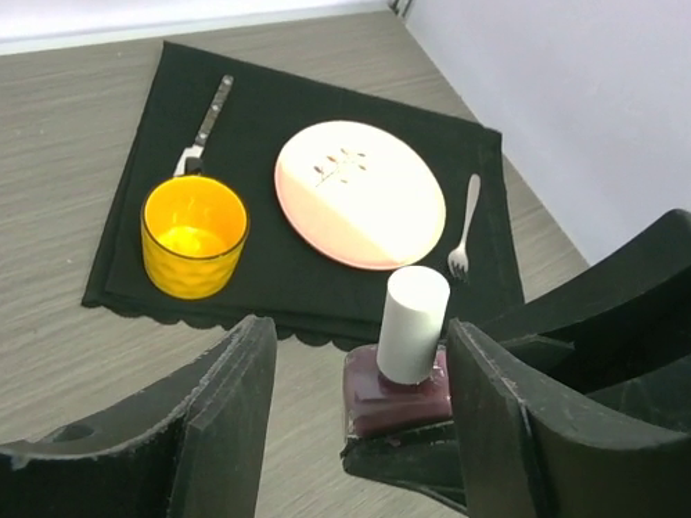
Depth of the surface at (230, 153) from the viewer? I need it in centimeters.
The camera is 61.9cm from the surface at (230, 153).
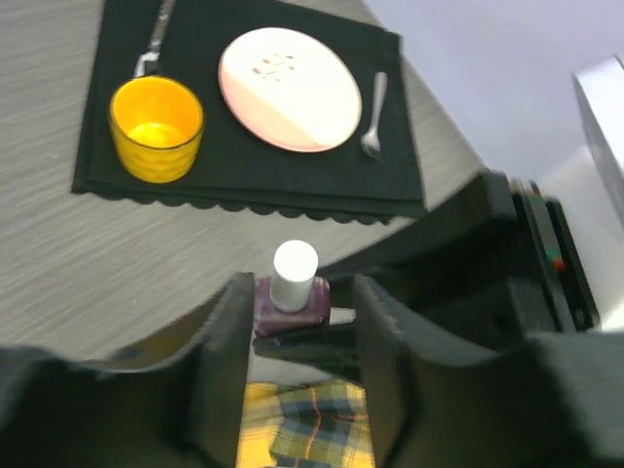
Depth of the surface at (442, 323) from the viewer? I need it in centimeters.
The camera is 13.4cm from the surface at (442, 323).
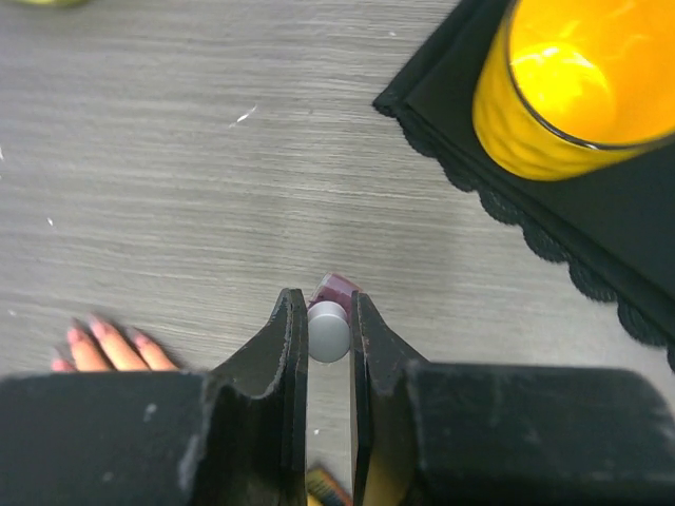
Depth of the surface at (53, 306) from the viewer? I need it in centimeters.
The camera is 29.5cm from the surface at (53, 306).
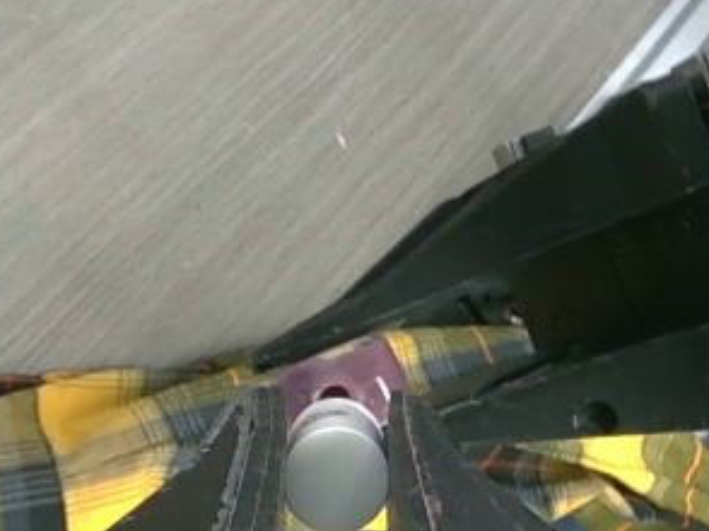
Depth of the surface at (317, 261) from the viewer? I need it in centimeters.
The camera is 48.5cm from the surface at (317, 261).
